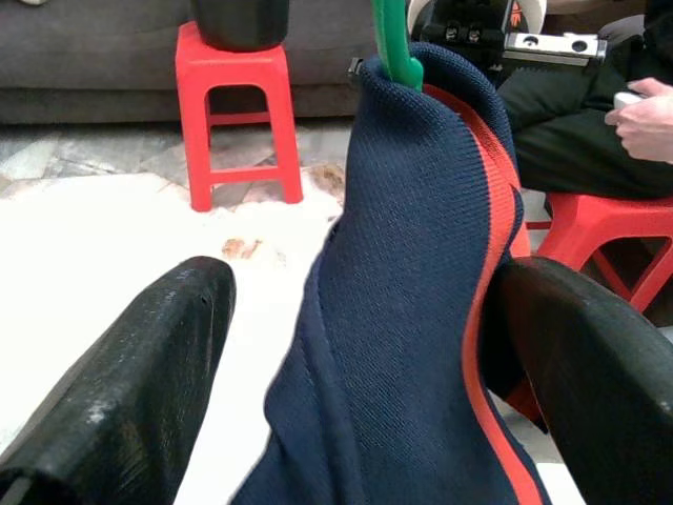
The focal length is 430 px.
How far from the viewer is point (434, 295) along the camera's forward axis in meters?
0.086

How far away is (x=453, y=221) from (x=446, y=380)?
3.4cm

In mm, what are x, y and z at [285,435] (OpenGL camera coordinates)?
(-10, -35, -80)

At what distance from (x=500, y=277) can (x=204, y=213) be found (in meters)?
1.192

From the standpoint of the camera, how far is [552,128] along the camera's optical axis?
0.719 meters

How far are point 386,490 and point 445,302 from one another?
3.9 cm

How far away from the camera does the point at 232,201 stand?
1.250 meters

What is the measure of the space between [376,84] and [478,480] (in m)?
0.089

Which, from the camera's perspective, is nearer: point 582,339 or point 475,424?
point 582,339

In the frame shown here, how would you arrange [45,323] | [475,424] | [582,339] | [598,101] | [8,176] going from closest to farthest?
[582,339] → [475,424] → [598,101] → [45,323] → [8,176]

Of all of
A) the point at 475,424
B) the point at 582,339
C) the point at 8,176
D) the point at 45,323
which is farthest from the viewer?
the point at 8,176

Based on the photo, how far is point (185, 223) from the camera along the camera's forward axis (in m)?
1.171

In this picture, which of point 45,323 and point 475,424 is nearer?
point 475,424

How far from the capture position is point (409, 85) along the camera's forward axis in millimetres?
93

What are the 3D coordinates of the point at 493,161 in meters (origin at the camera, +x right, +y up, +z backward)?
(0.032, 0.019, -0.087)

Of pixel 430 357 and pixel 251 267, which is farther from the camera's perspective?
pixel 251 267

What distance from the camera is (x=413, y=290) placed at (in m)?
0.084

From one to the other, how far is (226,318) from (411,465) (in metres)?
0.051

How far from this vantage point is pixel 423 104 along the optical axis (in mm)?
80

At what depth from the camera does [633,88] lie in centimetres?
58.4

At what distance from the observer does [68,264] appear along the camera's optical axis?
1.046 m

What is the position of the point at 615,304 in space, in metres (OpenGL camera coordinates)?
(0.047, -0.009, -0.071)
